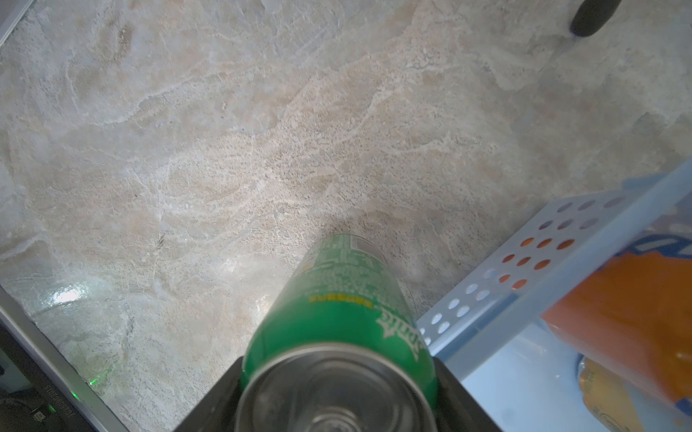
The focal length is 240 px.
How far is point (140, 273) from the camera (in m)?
0.209
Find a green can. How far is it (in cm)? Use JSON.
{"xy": [340, 368], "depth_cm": 6.4}
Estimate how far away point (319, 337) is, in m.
0.063
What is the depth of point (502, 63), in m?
0.175
